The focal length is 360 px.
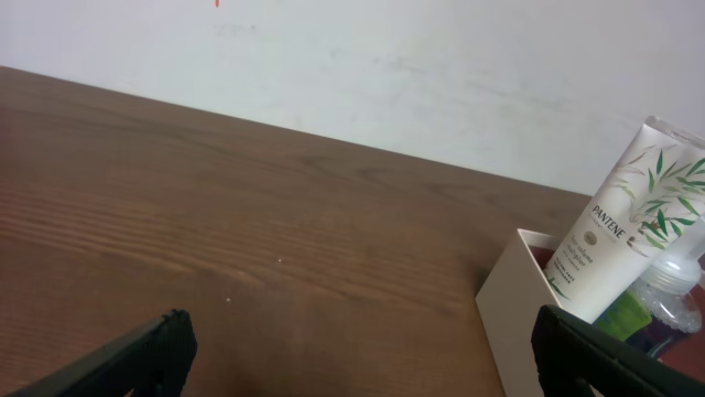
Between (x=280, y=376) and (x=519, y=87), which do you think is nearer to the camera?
(x=280, y=376)

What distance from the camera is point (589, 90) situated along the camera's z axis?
22.29 inches

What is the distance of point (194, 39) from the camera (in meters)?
0.531

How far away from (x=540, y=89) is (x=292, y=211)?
439mm

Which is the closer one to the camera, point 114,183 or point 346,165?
point 114,183

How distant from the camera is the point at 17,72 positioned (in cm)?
54.8

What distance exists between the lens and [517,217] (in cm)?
53.1

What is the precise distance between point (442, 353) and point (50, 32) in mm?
689

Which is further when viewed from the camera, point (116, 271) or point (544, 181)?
point (544, 181)

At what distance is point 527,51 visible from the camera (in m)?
0.536

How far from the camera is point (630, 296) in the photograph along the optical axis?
0.264 meters

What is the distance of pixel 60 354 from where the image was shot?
0.747ft

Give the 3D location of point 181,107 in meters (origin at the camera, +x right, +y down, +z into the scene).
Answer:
(-0.284, -0.150, 0.580)

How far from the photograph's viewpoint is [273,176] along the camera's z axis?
469mm

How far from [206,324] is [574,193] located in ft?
2.175

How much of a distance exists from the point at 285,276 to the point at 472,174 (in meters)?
0.416

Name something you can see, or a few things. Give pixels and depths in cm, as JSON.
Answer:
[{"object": "tube", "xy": [617, 225], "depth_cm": 23.8}, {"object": "white wall", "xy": [386, 66], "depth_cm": 55.0}]

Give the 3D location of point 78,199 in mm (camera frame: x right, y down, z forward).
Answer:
(-273, 0, 350)
